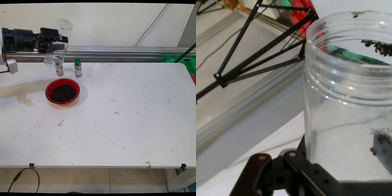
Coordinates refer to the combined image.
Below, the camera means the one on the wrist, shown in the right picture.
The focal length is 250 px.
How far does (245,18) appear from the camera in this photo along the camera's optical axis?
2.479m

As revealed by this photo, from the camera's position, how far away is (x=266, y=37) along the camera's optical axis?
6.125ft

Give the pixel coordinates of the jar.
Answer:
(363, 102)

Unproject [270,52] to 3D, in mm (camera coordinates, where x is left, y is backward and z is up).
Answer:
(148, -1540, 286)

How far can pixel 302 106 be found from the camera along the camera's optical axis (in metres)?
1.002

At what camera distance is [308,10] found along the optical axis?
96.0cm

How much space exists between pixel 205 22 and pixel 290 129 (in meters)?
2.630

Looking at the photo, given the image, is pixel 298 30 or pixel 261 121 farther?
pixel 298 30

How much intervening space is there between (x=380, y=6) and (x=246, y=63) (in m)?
0.558

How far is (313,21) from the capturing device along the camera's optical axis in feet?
3.157

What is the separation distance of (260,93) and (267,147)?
0.315 m

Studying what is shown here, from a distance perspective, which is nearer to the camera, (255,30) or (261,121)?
(261,121)

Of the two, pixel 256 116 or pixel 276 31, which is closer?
pixel 256 116

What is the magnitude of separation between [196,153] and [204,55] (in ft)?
4.550

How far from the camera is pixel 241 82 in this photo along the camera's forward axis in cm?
138.6

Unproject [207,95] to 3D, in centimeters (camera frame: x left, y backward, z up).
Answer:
(52.4, -151.2, 1.6)

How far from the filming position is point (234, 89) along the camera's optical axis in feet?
4.532

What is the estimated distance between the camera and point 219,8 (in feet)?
9.837
